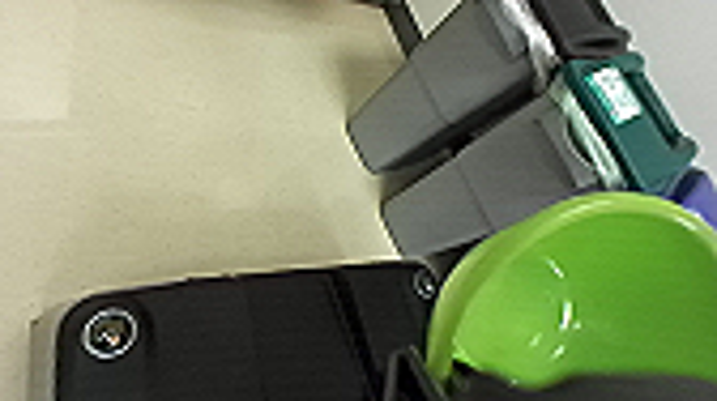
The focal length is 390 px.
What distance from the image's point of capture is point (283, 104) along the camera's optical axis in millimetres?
1166

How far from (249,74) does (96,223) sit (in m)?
0.587

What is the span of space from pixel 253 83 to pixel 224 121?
179 millimetres

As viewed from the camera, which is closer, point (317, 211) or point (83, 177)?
point (83, 177)

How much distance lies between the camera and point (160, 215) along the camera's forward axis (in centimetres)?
84.9

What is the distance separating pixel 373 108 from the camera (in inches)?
46.17

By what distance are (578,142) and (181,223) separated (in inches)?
32.65

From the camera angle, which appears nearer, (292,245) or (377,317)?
(377,317)

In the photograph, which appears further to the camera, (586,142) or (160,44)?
(160,44)

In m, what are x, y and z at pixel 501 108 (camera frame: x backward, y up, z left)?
(-0.972, 0.231, -0.359)

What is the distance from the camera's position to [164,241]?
833 millimetres

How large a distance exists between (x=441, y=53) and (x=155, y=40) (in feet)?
2.405

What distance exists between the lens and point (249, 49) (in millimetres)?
1175

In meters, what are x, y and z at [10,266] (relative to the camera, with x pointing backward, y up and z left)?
(-0.686, -0.118, 0.617)

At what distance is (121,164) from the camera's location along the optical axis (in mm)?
845

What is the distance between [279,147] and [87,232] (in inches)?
19.85

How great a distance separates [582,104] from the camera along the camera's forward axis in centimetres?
74.0

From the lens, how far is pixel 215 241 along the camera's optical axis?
0.894 meters

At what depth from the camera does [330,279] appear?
28.23 inches

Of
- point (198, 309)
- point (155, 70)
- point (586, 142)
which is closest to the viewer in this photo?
point (198, 309)

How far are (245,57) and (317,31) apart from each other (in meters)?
0.344

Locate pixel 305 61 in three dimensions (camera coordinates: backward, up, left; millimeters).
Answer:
(-1286, 462, 177)

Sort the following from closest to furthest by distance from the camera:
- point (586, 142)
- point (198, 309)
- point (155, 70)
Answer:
point (198, 309)
point (586, 142)
point (155, 70)
